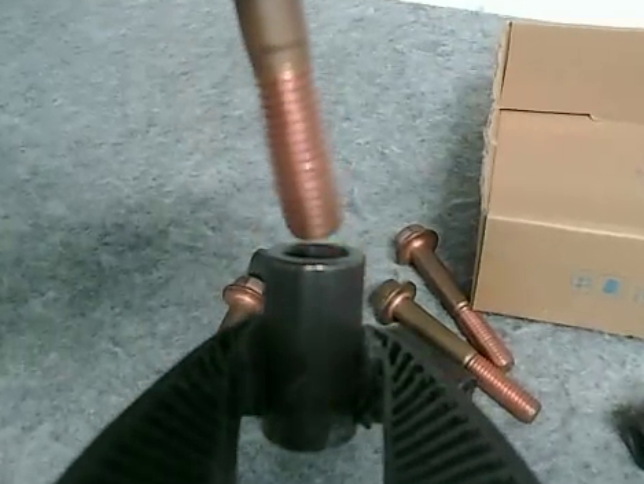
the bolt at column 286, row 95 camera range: 9.1 cm
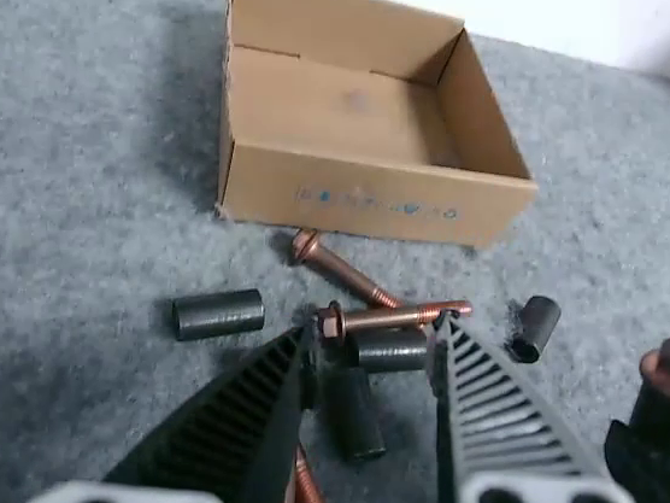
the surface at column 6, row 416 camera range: 18.5 cm
